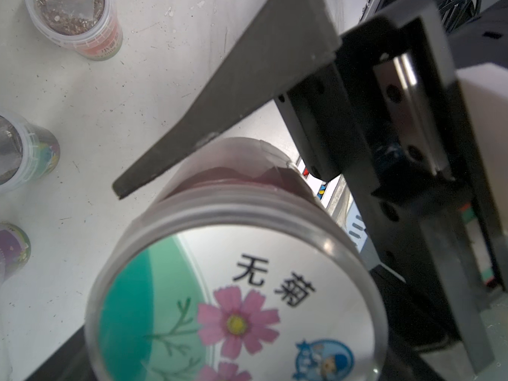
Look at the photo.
Where is the seed container located at [234, 300] vertically relative to where my hand is pointing, in the wrist camera image? Measure in metres. -> It's 0.030 m up.
Give the depth of the seed container located at [234, 300] relative to the camera. Measure in metres. -> 0.066 m.
